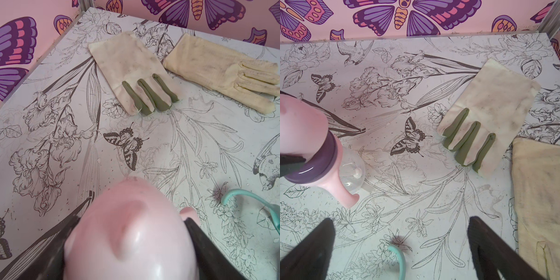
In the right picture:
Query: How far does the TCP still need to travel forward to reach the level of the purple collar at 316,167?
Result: 7.7cm from the fingertips.
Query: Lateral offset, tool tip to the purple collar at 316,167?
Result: It comes to 9.3cm to the left.
